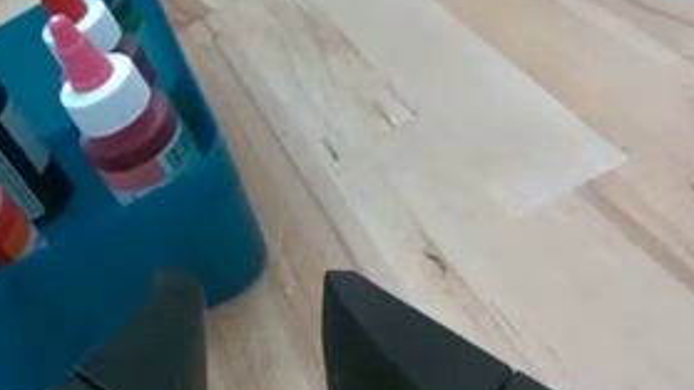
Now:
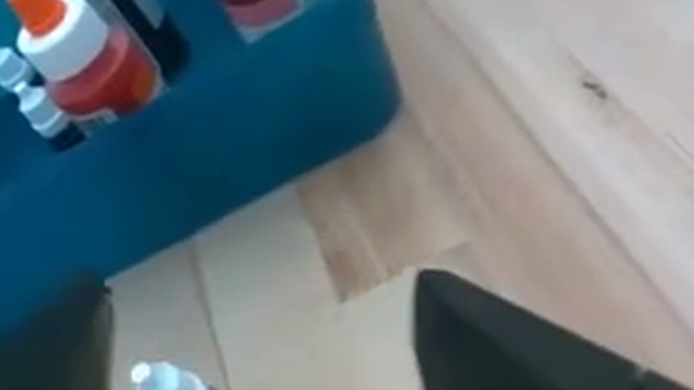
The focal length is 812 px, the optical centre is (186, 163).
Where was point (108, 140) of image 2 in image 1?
out of view
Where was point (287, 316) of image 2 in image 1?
out of view
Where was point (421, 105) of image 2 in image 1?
[284, 263]
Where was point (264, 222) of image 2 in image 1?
hidden
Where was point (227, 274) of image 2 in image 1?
out of view
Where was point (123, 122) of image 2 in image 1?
out of view
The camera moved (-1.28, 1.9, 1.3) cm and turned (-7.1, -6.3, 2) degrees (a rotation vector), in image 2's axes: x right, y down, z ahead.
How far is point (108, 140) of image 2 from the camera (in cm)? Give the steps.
In image 1: out of view, so can't triangulate
Depth by eye ≈ 26.3 cm
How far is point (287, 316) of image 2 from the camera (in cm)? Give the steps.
In image 1: out of view, so can't triangulate
Depth by eye ≈ 26.5 cm
